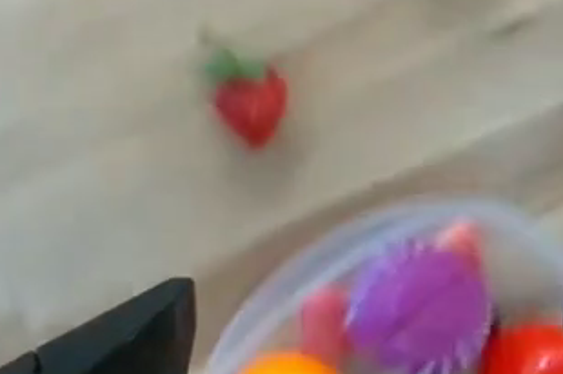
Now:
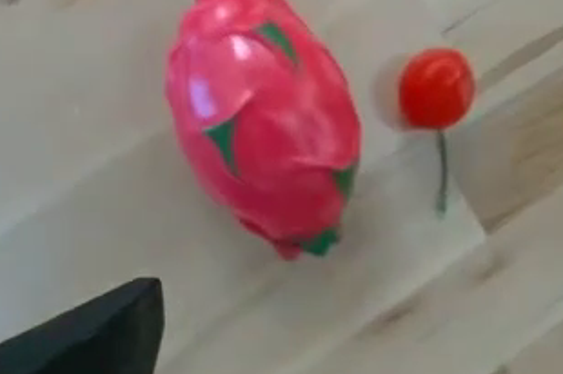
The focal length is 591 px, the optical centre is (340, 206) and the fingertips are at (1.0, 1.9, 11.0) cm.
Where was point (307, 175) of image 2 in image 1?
out of view
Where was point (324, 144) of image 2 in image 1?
out of view
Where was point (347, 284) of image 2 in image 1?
out of view
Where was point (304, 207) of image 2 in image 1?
out of view
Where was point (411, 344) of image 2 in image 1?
[522, 51]
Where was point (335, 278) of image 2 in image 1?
out of view
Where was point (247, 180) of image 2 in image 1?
out of view
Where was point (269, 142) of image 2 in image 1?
out of view
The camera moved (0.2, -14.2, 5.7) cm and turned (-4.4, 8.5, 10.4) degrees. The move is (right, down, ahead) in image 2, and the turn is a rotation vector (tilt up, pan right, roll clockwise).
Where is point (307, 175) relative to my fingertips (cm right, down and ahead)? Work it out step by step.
Match in image 1: out of view, so can't triangulate
Depth by eye ≈ 14.8 cm
Right of the camera = (x − centre x) × depth ÷ focal length = (307 − 340) × 14.8 ÷ 591 = -0.8 cm
Down from the camera = (y − centre y) × depth ÷ focal length = (175 − 206) × 14.8 ÷ 591 = -0.8 cm
From the fingertips = (right, down, depth) − fingertips = (-0.8, -0.8, 14.8) − (1.0, 1.9, 11.0) = (-1.8, -2.7, 3.8) cm
Would closing now pinch that exact spot? no
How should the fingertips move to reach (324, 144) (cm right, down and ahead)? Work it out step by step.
Match in image 1: out of view, so can't triangulate
Depth by eye ≈ 14.7 cm
Right of the camera = (x − centre x) × depth ÷ focal length = (324 − 340) × 14.7 ÷ 591 = -0.4 cm
Down from the camera = (y − centre y) × depth ÷ focal length = (144 − 206) × 14.7 ÷ 591 = -1.5 cm
From the fingertips = (right, down, depth) − fingertips = (-0.4, -1.5, 14.7) − (1.0, 1.9, 11.0) = (-1.4, -3.4, 3.7) cm
Would closing now pinch that exact spot? no
